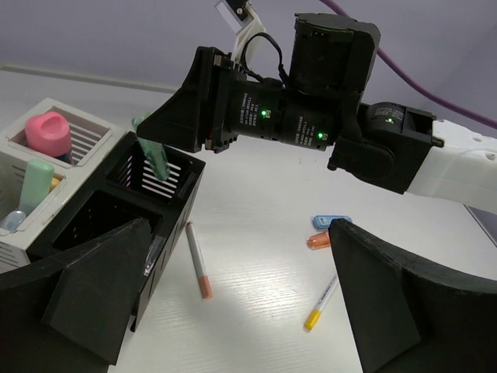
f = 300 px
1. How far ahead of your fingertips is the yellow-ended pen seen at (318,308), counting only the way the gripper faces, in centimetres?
6.7cm
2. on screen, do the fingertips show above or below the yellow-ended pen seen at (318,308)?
above
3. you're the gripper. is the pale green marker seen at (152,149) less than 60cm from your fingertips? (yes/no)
yes
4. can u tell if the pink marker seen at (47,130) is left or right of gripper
left
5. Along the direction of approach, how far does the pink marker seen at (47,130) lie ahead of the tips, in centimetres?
17.1cm
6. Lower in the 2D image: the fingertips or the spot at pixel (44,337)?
the spot at pixel (44,337)
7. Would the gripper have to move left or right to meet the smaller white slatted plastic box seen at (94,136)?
left
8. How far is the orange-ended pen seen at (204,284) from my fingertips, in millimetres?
301mm
